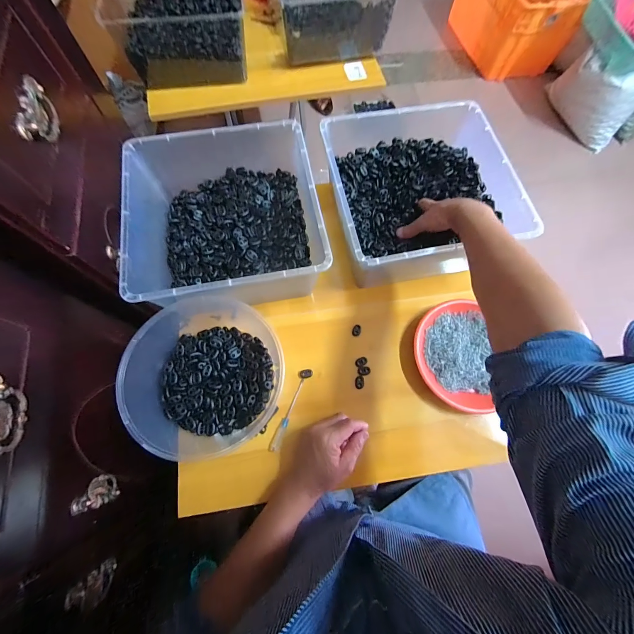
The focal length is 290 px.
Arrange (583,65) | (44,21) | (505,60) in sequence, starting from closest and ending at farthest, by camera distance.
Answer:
(44,21), (583,65), (505,60)

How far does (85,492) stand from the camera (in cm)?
39.3

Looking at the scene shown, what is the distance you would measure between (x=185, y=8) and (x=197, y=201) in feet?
1.644

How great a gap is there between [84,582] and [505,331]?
23.82 inches

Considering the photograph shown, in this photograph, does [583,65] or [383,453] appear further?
[583,65]

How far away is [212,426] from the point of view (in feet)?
1.533

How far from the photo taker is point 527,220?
18.51 inches

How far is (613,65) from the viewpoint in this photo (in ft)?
3.767

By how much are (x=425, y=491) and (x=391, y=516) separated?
0.263 ft

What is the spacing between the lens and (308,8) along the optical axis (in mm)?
801

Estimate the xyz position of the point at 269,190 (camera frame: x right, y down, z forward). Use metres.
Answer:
(-0.088, -0.237, 0.546)

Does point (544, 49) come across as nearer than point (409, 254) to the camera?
No

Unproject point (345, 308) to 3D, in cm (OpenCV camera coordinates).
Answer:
(5.3, -1.5, 55.3)

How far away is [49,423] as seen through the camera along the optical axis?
0.359 m

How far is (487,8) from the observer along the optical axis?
1.382m

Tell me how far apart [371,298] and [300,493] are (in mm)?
345

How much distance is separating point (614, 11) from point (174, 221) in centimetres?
187.2

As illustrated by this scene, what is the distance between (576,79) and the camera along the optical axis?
127.6cm

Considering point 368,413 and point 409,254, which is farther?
point 368,413

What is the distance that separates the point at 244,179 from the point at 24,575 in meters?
0.617

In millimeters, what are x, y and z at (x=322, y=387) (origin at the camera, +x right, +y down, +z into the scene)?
(10, 122, 506)

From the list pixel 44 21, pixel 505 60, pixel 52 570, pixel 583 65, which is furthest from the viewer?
pixel 505 60

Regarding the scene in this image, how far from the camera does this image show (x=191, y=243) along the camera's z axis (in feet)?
1.746
